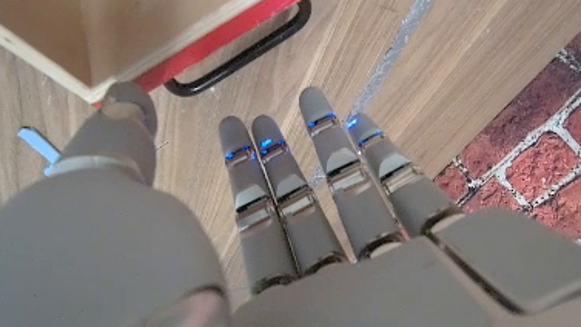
Verify: the spot at (552, 119) has smaller depth from the camera than the spot at (14, 25). True or false?
Answer:
False.
Taking depth into account, what's the distance between the spot at (552, 119) and the spot at (14, 25)? Reply in plain English.
Answer:
Somewhere around 0.541 metres.
For the spot at (416, 142) and the spot at (362, 127), which is farther from the camera? Reply in plain English.
Answer:
The spot at (416, 142) sits farther back.
